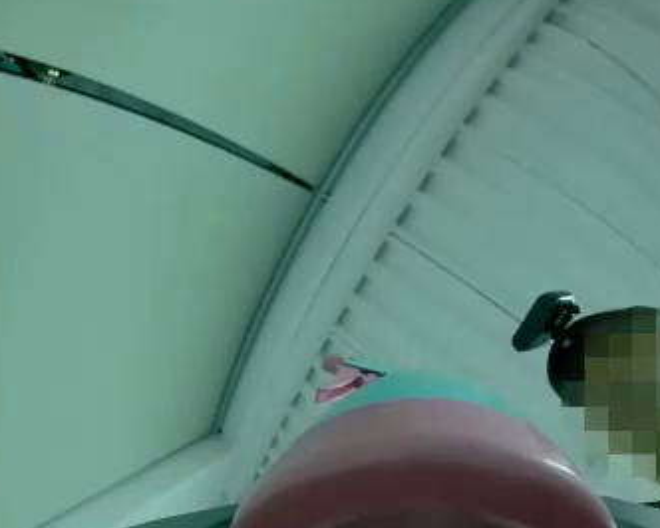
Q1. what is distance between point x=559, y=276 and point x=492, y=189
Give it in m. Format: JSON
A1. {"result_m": 0.63}

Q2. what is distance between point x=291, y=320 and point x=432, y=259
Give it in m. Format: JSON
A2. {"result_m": 0.89}

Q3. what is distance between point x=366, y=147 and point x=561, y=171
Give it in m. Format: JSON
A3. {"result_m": 1.08}

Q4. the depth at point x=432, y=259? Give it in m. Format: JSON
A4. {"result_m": 1.72}

